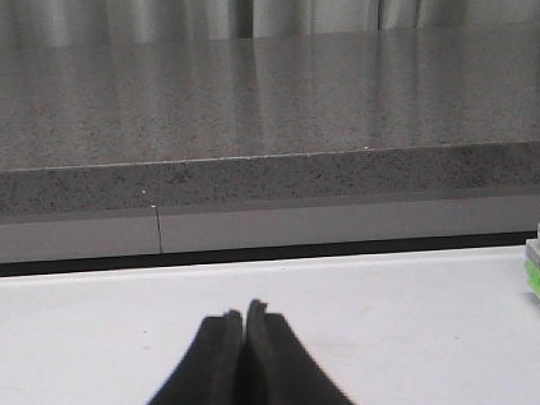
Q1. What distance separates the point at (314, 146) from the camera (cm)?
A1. 52.3cm

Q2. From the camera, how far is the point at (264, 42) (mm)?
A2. 1053mm

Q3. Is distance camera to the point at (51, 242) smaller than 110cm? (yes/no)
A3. Yes

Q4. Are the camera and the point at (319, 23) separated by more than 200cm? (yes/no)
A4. No

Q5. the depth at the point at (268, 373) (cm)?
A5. 9.5cm

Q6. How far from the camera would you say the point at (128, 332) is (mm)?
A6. 451mm

